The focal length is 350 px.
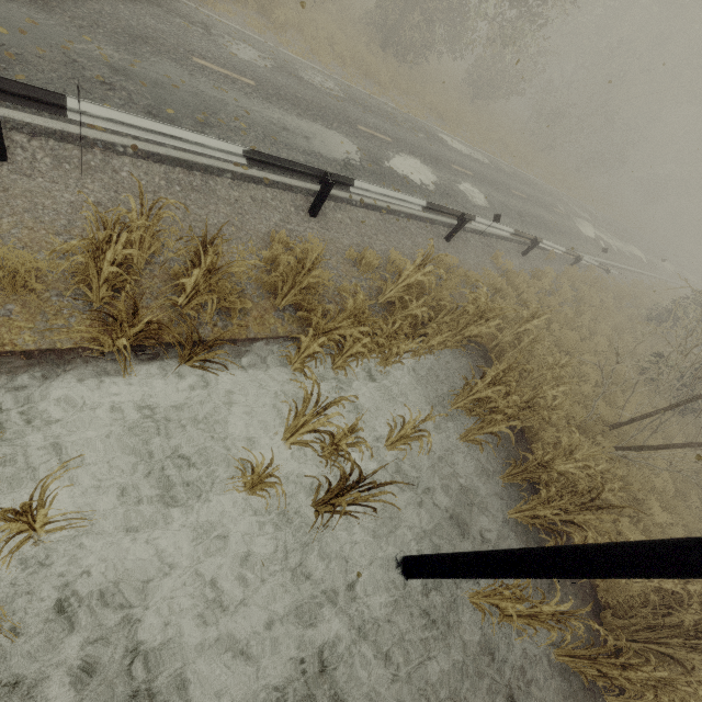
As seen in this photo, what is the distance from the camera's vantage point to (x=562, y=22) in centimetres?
2652

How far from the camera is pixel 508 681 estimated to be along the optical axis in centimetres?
493

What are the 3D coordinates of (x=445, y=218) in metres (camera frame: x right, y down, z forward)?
(3.11, -4.34, 11.52)

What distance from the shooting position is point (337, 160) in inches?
373

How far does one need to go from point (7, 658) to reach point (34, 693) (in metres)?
0.37

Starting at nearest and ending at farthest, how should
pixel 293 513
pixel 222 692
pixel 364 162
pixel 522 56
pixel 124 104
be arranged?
pixel 222 692 → pixel 293 513 → pixel 124 104 → pixel 364 162 → pixel 522 56

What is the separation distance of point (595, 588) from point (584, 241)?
65.1ft

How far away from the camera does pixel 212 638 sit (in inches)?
144

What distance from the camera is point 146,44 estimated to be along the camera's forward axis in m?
7.55

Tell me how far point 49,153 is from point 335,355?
5225mm

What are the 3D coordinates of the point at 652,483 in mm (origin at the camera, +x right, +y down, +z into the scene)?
(7901, 3468, 9211)

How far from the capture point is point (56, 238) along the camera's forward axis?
15.1ft

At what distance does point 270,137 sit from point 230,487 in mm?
7790

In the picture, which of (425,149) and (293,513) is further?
(425,149)

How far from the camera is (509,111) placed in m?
34.8

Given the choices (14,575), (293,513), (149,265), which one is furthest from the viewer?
(149,265)

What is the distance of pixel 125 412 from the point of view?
4.37 m

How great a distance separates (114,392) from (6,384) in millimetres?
997

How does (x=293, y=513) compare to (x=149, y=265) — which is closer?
(x=293, y=513)

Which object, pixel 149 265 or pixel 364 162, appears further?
pixel 364 162

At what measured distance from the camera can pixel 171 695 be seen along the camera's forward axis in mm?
3314

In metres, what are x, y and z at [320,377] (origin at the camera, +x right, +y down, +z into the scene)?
(-0.53, 0.47, 6.13)

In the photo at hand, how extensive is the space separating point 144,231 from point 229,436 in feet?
9.50
